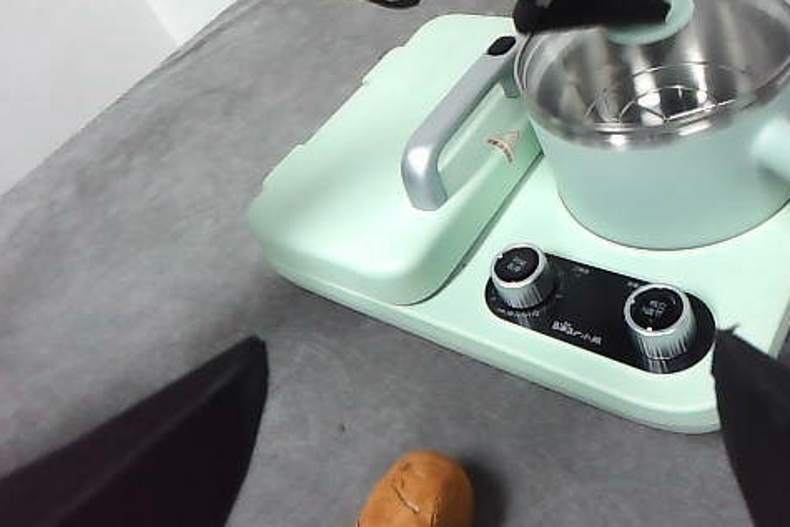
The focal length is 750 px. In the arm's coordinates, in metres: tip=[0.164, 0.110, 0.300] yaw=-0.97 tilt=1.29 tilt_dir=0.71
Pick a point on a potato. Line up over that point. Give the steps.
Potato: pixel (409, 524)
Spot straight below the gripper: below the image
Error right in the image ≈ -0.124 m
Error up in the image ≈ 0.103 m
Image right, in the arm's axes = (cos(yaw), sin(yaw)) = (cos(-0.97), sin(-0.97)) = (0.565, -0.825)
Image up, in the arm's axes = (-sin(yaw), cos(yaw)) = (0.825, 0.565)
Move = error right * image right + error up * image up = -0.124 * (0.565, -0.825) + 0.103 * (0.825, 0.565) = (0.015, 0.160) m
Target = tip + move = (0.164, 0.110) + (0.015, 0.160) = (0.179, 0.270) m
Distance to move = sqrt(0.015^2 + 0.160^2) = 0.161 m
Lined up before moving (within 0.02 m)? 0.161 >= 0.02, so no
